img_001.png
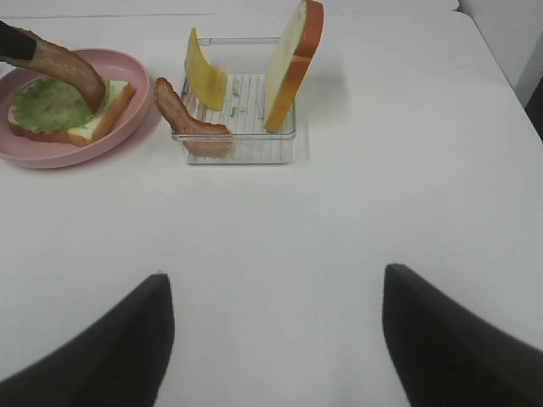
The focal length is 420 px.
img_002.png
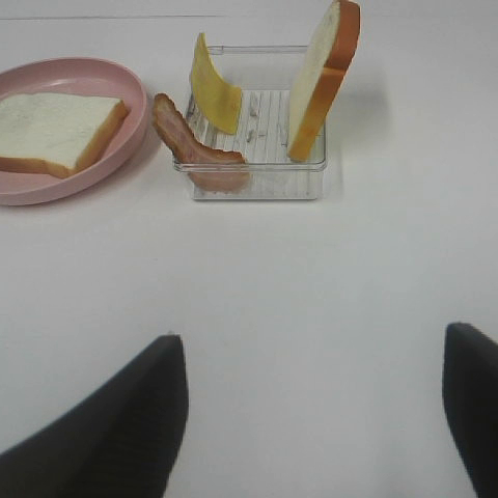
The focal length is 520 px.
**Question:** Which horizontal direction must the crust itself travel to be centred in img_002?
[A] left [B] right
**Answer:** [A]

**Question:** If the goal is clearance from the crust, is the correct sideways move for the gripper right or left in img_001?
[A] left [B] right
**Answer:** [B]

